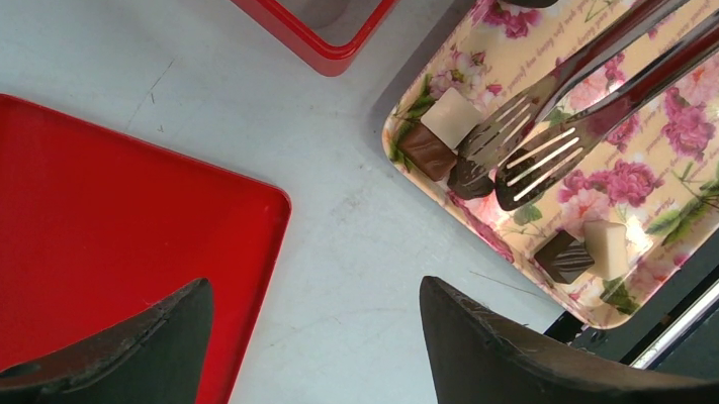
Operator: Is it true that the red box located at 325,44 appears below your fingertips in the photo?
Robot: No
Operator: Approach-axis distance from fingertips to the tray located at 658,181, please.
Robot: 12.5 cm
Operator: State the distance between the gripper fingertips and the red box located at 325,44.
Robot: 12.6 cm
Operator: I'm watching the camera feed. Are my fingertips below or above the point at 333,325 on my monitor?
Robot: Above
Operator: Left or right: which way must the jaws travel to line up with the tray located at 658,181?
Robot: Right
